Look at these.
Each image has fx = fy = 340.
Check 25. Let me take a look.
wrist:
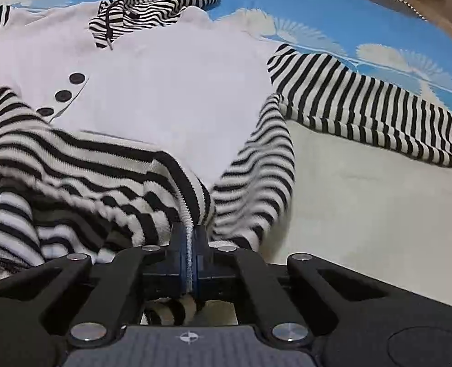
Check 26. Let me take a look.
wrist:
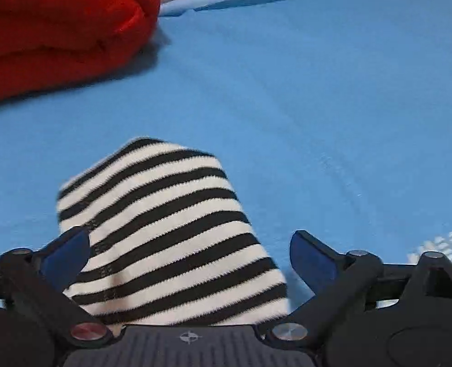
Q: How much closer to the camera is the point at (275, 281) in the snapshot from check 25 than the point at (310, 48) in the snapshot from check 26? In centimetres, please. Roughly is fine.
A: 29cm.
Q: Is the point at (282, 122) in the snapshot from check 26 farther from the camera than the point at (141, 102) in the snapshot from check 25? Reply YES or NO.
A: NO.
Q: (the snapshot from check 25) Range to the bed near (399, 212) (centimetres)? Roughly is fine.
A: Approx. 33cm.
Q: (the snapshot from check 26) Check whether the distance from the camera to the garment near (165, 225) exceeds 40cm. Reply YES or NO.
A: NO.
